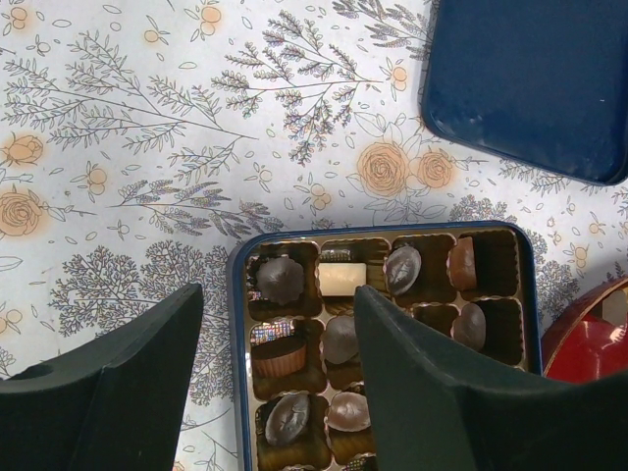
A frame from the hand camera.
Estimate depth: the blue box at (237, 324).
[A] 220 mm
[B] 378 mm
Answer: A
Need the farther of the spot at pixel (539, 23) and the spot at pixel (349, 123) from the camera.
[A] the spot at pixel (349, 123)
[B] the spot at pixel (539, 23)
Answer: B
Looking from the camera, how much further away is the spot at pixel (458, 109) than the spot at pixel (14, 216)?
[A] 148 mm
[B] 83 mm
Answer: B
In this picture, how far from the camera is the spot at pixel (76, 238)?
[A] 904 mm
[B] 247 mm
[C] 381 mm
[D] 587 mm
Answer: B
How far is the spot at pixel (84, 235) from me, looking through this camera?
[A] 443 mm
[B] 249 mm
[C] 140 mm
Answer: B
